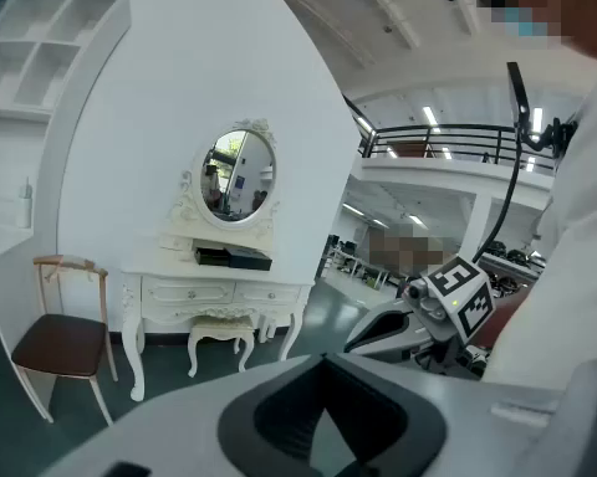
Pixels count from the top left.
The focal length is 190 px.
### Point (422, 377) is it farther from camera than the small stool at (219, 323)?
No

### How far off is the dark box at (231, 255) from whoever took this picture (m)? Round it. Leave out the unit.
1.05

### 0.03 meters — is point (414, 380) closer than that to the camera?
No

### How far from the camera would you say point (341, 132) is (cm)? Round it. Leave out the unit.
172

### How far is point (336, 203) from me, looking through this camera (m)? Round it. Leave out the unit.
1.92

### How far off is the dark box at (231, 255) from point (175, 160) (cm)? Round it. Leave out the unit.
70

